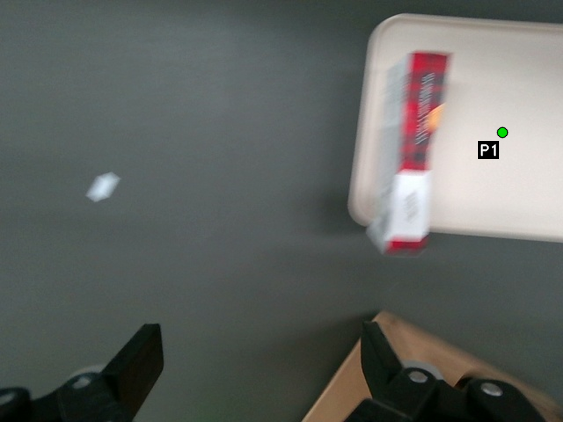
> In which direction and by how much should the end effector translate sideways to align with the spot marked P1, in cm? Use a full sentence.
To be in line with the spot marked P1, the fingertips should slide 30 centimetres to the right.
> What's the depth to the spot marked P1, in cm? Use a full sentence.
The picture puts the spot marked P1 at a depth of 45 centimetres.
